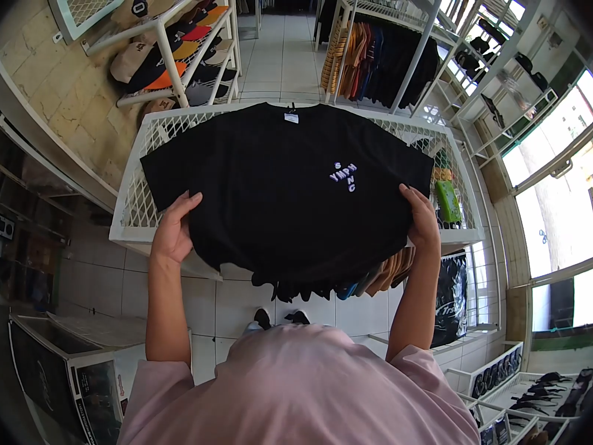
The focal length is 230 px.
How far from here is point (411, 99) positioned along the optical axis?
165.2cm

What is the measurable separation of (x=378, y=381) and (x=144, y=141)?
0.727 m

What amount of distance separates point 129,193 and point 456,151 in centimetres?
93.8

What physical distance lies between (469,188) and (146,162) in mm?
900

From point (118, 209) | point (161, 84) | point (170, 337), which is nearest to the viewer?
point (170, 337)

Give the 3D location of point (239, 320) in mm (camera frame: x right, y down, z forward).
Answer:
(-371, 644, 1372)

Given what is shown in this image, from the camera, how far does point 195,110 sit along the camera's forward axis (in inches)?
21.49

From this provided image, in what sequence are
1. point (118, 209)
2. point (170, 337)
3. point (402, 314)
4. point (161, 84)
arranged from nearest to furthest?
point (170, 337), point (402, 314), point (118, 209), point (161, 84)

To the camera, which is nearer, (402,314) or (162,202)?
(402,314)

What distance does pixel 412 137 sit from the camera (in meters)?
0.564

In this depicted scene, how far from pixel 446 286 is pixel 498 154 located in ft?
6.459

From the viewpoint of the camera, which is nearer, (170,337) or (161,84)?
(170,337)

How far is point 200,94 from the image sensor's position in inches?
34.67

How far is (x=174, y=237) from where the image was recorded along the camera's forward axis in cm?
33.5

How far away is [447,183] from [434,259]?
239 millimetres

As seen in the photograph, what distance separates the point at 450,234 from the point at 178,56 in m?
1.086

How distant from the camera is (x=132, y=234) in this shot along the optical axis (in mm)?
415

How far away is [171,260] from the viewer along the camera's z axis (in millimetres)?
338

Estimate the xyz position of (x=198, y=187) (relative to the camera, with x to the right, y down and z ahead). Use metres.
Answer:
(-0.207, -0.075, 0.448)

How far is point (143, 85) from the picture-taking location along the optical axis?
520 mm

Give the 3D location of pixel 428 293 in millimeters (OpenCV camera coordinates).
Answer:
(250, 134, 365)

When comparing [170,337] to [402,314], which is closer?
[170,337]

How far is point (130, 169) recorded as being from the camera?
1.528 ft
